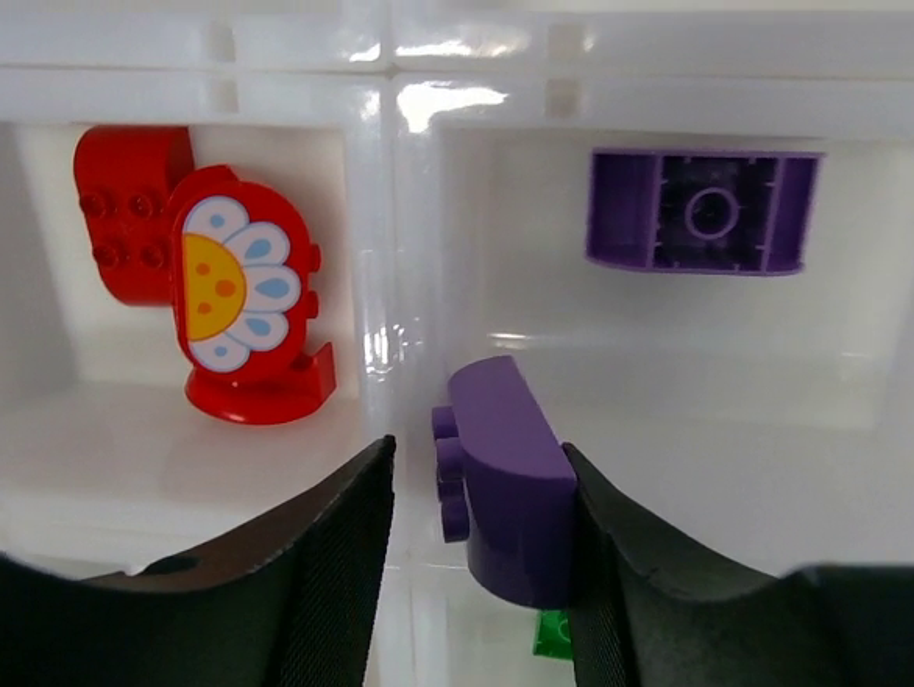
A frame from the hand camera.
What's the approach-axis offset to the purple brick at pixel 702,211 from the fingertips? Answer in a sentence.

Counting only the direction the gripper points, the purple brick at pixel 702,211 is ahead of the jaw tips by 5.4 centimeters.

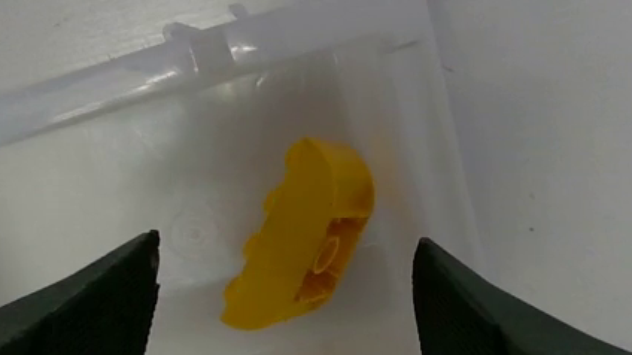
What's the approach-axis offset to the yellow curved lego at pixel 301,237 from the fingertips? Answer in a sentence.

Counting only the direction the gripper points, the yellow curved lego at pixel 301,237 is ahead of the jaw tips by 1.3 centimeters.

